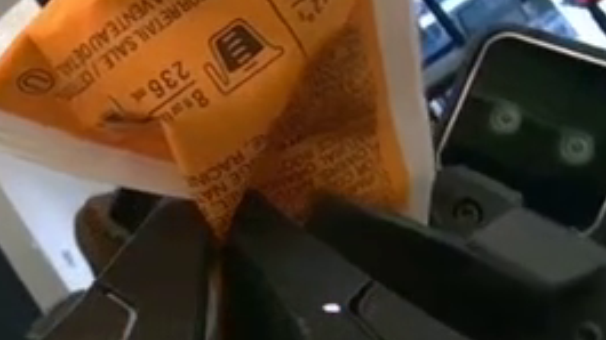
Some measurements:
Which of the two, the point at x=351, y=14 or the point at x=115, y=332, is further from the camera?
A: the point at x=351, y=14
B: the point at x=115, y=332
Answer: A
How far is the point at x=35, y=46 from where the picture was taken?
A: 58mm
B: 37mm
C: 24mm
D: 90mm
Answer: D
How far is the point at x=364, y=85 from me, looking through this camera?
A: 50mm
B: 23mm
C: 107mm
D: 229mm
Answer: C
Tell me if the point at x=193, y=122 is farther away than the point at x=588, y=185.
A: Yes
B: No
Answer: B
the camera and the orange tea sachet at x=227, y=39 more than 40mm apart?
A: No
B: Yes
Answer: B
Find the depth of the point at x=209, y=1.
A: 92mm
B: 197mm
Answer: A
Determine the distance from the point at x=209, y=1 to the point at x=115, y=332.
A: 45mm
B: 21mm
Answer: A
